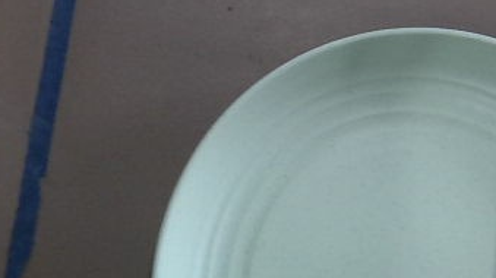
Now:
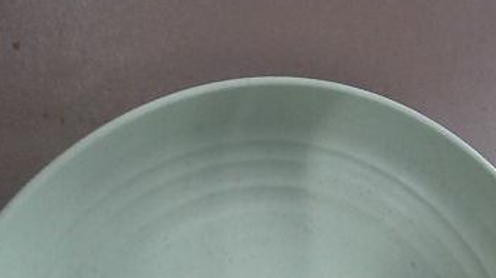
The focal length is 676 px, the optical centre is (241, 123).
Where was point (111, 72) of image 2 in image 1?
[296, 26]
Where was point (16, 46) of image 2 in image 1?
[230, 9]
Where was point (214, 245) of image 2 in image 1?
[368, 153]
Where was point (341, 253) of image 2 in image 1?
[472, 166]
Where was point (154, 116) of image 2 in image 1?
[322, 57]
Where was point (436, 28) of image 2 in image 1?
out of view
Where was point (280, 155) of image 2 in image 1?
[422, 88]
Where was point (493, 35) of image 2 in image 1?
out of view
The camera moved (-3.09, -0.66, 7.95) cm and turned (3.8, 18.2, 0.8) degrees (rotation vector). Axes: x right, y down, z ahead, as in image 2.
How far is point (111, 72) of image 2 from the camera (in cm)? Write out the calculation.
Match in image 1: (296, 26)
Lens distortion: small
Without the rotation = (296, 26) rotated by (-3.8, -18.2, -0.8) degrees = (77, 71)
Parallax in x = 77 - 111 = -34 px
Pixels from centre = 77 - 241 = -164 px
Depth = (focal length × move right - pixels from centre × move ahead) / parallax = (676 × (-3.09) - (-164) × 7.95) / (-34) = (-2088.84 - (-1303.8)) / (-34) = -785.04 / (-34) = 23.1 cm
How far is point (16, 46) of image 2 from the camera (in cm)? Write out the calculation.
Match in image 1: (230, 9)
Lens distortion: small
Without the rotation = (230, 9) rotated by (-3.8, -18.2, -0.8) degrees = (6, 51)
Parallax in x = 6 - 16 = -10 px
Pixels from centre = 6 - 241 = -235 px
Depth = (focal length × move right - pixels from centre × move ahead) / parallax = (676 × (-3.09) - (-235) × 7.95) / (-10) = (-2088.84 - (-1868.25)) / (-10) = -220.59 / (-10) = 22.1 cm
